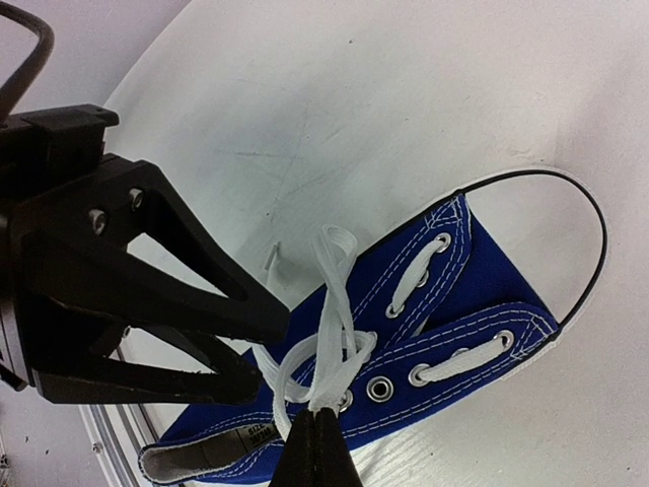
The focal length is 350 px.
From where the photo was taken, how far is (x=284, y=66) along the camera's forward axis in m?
0.269

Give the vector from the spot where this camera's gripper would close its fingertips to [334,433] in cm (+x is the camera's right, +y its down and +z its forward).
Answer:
(0.2, -0.5, -1.7)

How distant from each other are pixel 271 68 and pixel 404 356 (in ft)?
0.848

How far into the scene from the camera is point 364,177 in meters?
0.209

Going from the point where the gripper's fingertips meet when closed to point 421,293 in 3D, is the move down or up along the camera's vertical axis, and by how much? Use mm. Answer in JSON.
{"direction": "up", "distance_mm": 31}

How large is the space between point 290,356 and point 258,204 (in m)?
0.131

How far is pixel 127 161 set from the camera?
11.5 centimetres

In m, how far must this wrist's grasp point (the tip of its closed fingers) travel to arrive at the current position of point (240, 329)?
0.036

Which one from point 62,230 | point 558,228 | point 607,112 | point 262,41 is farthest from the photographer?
point 262,41

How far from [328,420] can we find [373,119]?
0.615 ft

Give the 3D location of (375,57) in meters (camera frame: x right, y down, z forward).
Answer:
(0.043, -0.137, 0.229)

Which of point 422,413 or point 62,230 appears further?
point 422,413

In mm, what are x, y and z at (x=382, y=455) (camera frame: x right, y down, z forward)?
(35, 113, 162)

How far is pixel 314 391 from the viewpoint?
0.394 feet

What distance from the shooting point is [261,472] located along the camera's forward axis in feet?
0.413

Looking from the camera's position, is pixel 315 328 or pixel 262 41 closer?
pixel 315 328

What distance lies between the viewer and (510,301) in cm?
11.7

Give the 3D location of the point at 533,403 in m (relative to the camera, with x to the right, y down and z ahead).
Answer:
(0.106, 0.078, 0.136)

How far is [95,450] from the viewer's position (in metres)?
0.243

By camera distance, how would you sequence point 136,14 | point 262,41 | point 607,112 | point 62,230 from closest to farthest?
point 62,230 < point 607,112 < point 262,41 < point 136,14

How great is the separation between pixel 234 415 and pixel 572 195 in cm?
18.6

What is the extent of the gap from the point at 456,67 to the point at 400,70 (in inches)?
1.57

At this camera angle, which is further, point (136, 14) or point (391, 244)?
point (136, 14)

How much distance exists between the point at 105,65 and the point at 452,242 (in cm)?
54.4

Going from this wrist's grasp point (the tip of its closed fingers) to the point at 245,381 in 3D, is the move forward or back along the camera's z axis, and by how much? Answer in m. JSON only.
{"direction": "forward", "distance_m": 0.023}

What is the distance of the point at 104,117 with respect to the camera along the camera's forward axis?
0.342ft

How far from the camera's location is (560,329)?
114 millimetres
